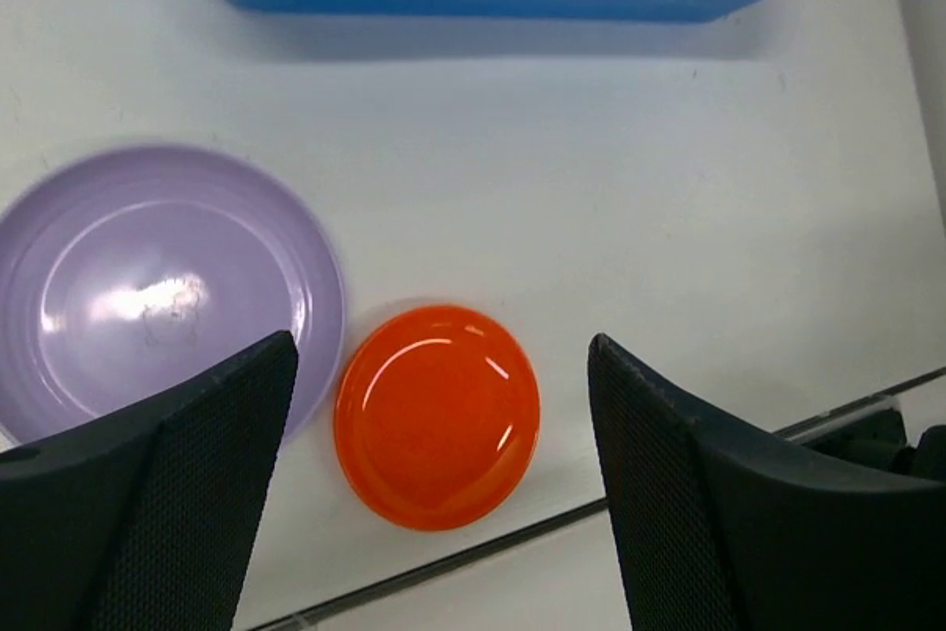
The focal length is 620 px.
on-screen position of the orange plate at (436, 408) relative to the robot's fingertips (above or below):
below
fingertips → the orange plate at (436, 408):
11.3 inches
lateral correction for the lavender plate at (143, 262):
left by 7.3 inches
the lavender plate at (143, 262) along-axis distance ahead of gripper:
6.0 inches
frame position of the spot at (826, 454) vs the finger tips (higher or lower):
lower
